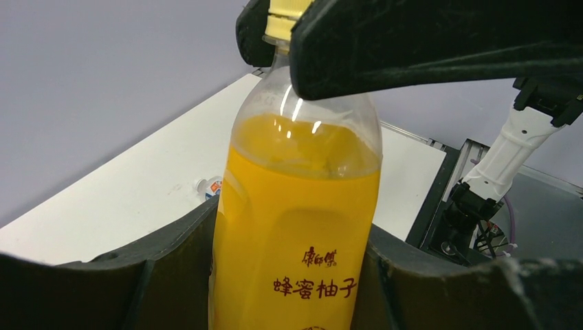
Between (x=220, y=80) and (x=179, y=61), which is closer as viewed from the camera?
(x=179, y=61)

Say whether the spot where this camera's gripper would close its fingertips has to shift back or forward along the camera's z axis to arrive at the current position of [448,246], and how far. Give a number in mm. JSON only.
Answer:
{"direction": "forward", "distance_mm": 451}

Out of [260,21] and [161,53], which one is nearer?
[260,21]

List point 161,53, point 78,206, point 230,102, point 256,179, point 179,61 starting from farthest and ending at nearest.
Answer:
point 230,102, point 179,61, point 161,53, point 78,206, point 256,179

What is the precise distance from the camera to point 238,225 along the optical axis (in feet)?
0.273

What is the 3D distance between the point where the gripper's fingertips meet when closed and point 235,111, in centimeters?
79.9

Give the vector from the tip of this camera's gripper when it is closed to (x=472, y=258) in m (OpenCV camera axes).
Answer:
(0.370, 0.162, 0.439)

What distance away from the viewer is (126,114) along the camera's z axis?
74.0cm

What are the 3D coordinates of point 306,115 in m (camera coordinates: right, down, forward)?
(0.004, -0.014, 0.076)

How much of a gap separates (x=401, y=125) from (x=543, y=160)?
36.2cm

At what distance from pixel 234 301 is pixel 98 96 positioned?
2.464ft

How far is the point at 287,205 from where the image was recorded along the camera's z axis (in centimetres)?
7.7

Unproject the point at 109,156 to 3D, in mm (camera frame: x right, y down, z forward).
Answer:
(-461, -32, 755)

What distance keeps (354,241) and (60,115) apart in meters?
0.738

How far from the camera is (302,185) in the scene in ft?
0.248

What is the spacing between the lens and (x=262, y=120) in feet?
0.259

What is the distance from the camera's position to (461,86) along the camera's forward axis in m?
0.753

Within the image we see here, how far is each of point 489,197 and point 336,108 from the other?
0.554 m

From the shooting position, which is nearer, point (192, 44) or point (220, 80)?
point (192, 44)

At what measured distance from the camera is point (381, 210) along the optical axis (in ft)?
2.197

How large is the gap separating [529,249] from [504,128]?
0.335 metres

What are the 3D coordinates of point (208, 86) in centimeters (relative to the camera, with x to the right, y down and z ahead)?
(-25.6, -25.8, 93.6)

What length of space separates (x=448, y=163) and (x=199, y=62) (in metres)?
0.746

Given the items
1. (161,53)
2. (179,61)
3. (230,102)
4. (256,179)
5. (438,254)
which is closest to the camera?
(256,179)

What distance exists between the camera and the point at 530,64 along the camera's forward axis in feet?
0.209

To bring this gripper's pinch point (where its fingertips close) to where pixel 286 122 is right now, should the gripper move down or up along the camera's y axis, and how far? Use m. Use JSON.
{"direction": "up", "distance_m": 0.029}

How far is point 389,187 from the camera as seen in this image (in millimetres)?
718
